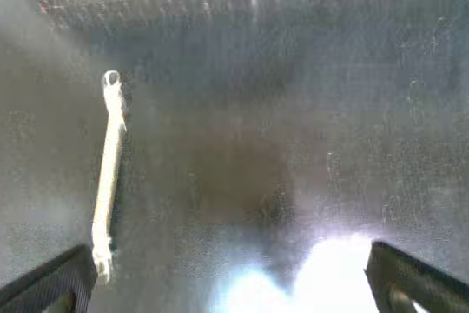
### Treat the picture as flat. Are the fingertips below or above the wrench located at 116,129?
below

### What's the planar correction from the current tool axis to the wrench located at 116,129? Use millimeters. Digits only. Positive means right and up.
[-135, -40]

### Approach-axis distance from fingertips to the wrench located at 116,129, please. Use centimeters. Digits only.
22.0

